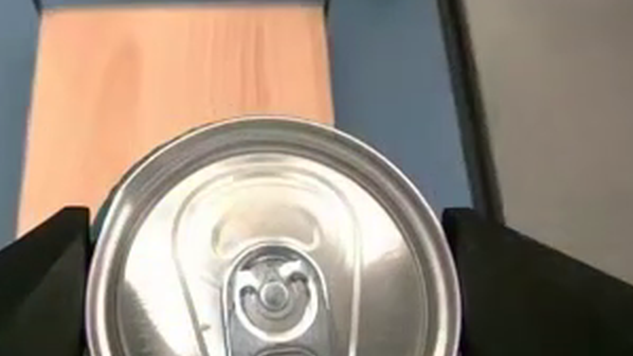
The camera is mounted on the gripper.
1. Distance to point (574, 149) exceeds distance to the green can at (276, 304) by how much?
144 centimetres, approximately.
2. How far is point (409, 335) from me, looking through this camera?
Point (409, 335) sits about 10 centimetres away.
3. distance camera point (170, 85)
45 centimetres or so.
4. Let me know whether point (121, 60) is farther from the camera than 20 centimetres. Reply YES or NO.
YES
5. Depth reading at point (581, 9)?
Roughly 168 centimetres from the viewpoint.
